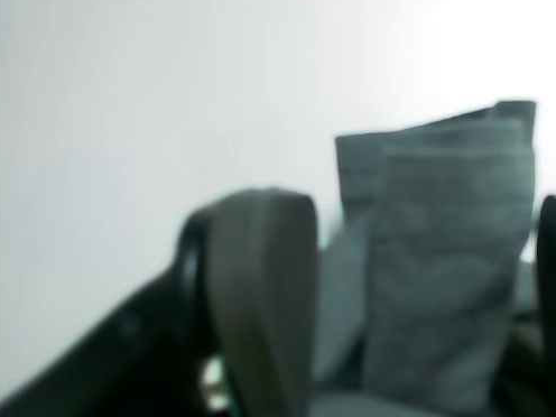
Q1. Judge whether the spot at pixel (221, 161) lies more than 90 mm away from the camera.
[A] Yes
[B] No
A1. [A]

Q2. Where along the depth axis is the spot at pixel (258, 68), counting from the camera?
[A] 291 mm
[B] 196 mm
[C] 132 mm
A2. [B]

Q3. Report the depth value at the spot at pixel (555, 66).
[A] 822 mm
[B] 175 mm
[C] 379 mm
[D] 1784 mm
A3. [B]

Q4. How much distance lies between the spot at pixel (148, 198) and the spot at pixel (490, 35), point to point?
[A] 37 mm
[B] 78 mm
[C] 54 mm
[D] 113 mm
A4. [D]

Q5. Estimate depth: the spot at pixel (57, 188).
[A] 133 mm
[B] 86 mm
[C] 56 mm
[D] 205 mm
A5. [D]

Q6. Please tell me the depth of the spot at pixel (315, 137) as seen from the camera.
[A] 334 mm
[B] 591 mm
[C] 189 mm
[D] 107 mm
A6. [C]

Q7. Distance from the spot at pixel (555, 66) to the spot at pixel (258, 68)?
[A] 88 mm
[B] 49 mm
A7. [A]

